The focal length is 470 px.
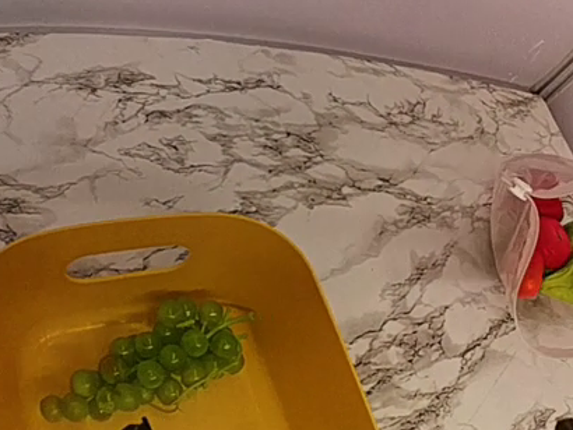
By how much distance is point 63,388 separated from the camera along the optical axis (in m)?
0.295

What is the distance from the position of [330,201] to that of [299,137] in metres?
0.080

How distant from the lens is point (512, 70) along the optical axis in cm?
72.3

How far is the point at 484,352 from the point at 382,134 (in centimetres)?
27.1

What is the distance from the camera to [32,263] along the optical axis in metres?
0.247

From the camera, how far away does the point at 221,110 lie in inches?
18.65

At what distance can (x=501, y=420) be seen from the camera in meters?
0.404

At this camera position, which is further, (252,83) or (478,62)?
(478,62)

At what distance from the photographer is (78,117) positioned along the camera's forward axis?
411mm

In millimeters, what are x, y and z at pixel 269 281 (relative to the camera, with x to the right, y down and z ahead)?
(-12, 44, 316)

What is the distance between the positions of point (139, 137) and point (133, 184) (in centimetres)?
5.2

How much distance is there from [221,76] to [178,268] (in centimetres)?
26.2

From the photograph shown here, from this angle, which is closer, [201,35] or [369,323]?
[369,323]

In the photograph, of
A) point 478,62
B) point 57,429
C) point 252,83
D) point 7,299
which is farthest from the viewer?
point 478,62

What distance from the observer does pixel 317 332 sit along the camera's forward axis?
281mm

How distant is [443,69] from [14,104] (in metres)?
0.604

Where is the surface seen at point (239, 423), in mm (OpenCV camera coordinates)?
(-38, 154, 327)

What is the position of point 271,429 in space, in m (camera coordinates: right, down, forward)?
(-0.014, 0.161, 0.331)

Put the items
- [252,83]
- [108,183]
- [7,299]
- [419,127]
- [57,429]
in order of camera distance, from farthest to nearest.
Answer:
[419,127] > [252,83] > [108,183] > [57,429] > [7,299]

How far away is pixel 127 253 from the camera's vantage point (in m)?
0.369

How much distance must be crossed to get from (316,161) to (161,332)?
0.813 feet

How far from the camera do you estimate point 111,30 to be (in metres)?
0.483

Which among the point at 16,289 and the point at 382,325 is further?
the point at 382,325
